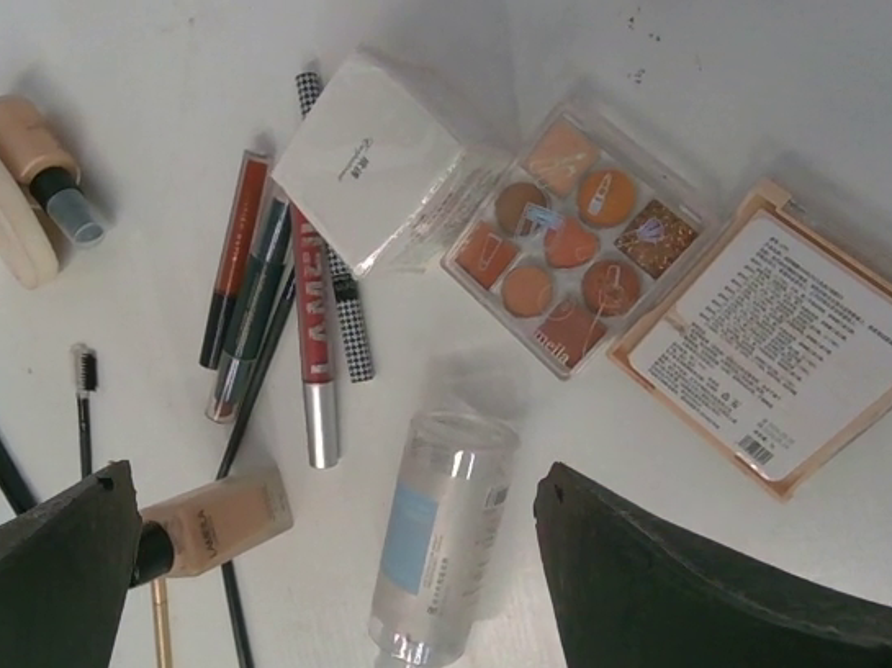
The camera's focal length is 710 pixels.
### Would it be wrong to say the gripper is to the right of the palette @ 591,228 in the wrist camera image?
Yes

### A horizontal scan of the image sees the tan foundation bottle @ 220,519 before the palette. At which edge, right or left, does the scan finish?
Right

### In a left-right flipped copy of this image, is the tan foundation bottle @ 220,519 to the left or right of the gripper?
Right

